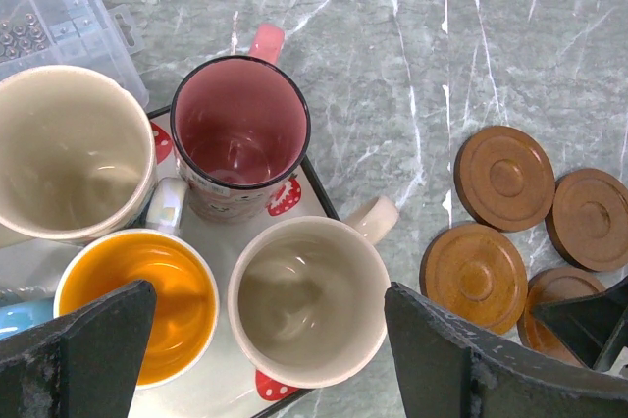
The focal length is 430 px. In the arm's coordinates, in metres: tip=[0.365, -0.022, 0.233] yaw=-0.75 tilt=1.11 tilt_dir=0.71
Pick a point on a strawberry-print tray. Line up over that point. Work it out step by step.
Strawberry-print tray: at (197, 411)
Going straight down, the gripper lands at: (240, 302)
Offset right in the image ≈ -0.018 m
Offset up in the image ≈ -0.079 m
Image right, in the arm's axes = (cos(yaw), sin(yaw)) = (cos(-0.75), sin(-0.75)) = (0.732, -0.682)
Image up, in the arm's axes = (-sin(yaw), cos(yaw)) = (0.682, 0.732)
Move = offset right × image right + offset up × image up = -0.018 × (0.732, -0.682) + (-0.079) × (0.682, 0.732) = (-0.067, -0.046) m
New position = tip + move = (0.365, -0.022) + (-0.067, -0.046) = (0.298, -0.068) m
Distance to move = √((-0.067)² + (-0.046)²) = 0.081 m
Lined up already (within 0.02 m)? 0.081 ≥ 0.02, so no
